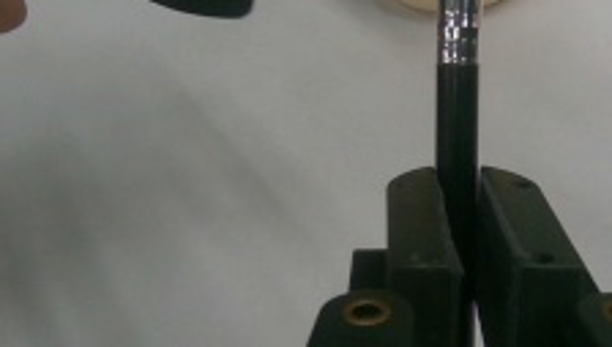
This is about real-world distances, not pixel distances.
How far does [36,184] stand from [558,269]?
11.75 inches

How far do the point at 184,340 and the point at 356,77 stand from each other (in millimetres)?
152

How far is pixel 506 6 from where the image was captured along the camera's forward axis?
31.2cm

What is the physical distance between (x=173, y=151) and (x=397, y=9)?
0.145 m

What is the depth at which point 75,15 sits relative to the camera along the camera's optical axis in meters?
0.403

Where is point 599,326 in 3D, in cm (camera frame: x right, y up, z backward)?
(3.4, -1.8, -6.4)

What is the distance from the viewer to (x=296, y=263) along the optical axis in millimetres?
252

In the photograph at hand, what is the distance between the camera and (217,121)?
316 millimetres

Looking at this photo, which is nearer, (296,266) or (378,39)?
(296,266)

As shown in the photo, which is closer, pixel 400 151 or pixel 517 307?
pixel 517 307

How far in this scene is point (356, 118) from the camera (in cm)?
29.2

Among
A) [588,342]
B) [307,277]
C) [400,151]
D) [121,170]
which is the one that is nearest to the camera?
[588,342]

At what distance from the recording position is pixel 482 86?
0.284 metres

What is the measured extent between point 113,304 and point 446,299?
21.8 cm

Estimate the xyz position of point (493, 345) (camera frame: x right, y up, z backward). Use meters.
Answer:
(0.027, -0.025, -0.081)

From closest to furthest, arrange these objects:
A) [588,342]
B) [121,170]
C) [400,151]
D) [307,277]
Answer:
1. [588,342]
2. [307,277]
3. [400,151]
4. [121,170]

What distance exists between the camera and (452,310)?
0.237ft

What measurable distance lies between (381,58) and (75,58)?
7.26 inches

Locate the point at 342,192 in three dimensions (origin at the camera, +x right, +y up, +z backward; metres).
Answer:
(0.017, -0.009, -0.268)

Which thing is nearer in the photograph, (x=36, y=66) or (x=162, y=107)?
(x=162, y=107)

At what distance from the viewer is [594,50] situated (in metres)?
0.278

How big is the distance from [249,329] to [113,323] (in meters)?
0.060

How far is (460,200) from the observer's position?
88 mm
